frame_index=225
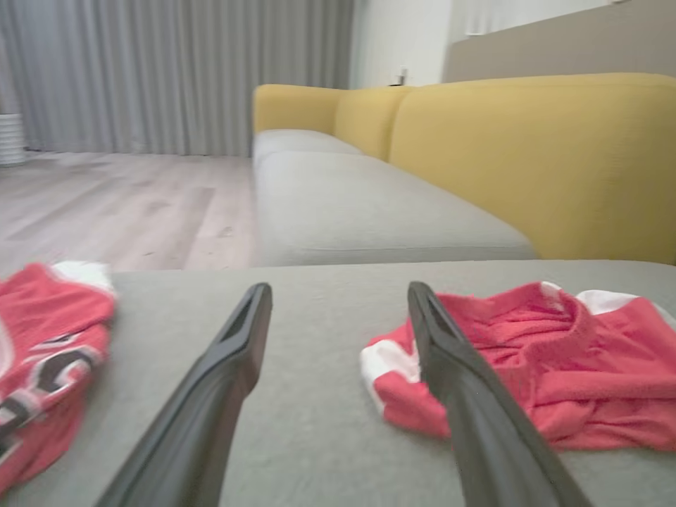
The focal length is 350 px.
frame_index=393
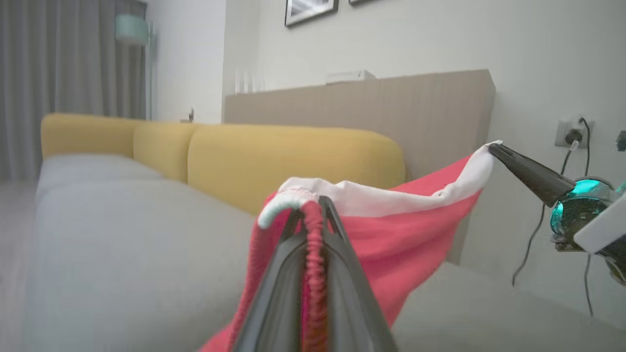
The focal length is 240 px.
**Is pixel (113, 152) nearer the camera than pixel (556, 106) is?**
No.

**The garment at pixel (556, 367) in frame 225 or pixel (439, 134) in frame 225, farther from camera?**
Pixel (439, 134) in frame 225.

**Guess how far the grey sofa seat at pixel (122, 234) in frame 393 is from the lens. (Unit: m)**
0.576m.

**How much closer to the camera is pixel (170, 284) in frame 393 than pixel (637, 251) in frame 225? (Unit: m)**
0.267m.

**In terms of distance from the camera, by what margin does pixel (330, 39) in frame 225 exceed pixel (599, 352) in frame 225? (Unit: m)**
3.118m.

